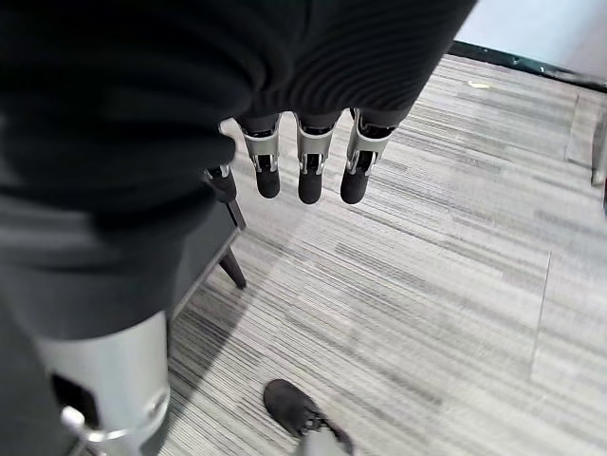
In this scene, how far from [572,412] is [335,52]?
0.738 metres

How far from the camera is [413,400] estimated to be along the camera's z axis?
54.4cm

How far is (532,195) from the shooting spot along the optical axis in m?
0.725

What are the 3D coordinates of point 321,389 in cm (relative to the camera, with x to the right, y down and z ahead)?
(6.3, 27.3, 56.9)

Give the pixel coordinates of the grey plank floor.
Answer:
(426,275)

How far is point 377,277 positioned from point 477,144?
491 mm

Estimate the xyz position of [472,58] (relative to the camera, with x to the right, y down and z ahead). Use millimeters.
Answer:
(610, -610, 985)

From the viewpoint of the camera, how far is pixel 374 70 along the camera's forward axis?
0.240 feet

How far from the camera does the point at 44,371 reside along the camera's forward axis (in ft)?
0.885

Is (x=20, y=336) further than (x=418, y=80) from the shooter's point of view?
Yes

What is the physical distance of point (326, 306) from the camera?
642mm

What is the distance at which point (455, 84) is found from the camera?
936mm

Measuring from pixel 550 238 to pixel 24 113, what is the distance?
88.3 cm

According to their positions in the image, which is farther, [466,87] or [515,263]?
[466,87]

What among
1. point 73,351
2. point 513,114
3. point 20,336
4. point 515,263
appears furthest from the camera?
point 513,114

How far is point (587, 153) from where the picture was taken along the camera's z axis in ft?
2.520

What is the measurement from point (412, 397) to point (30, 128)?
2.103ft

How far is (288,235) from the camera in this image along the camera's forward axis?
737mm
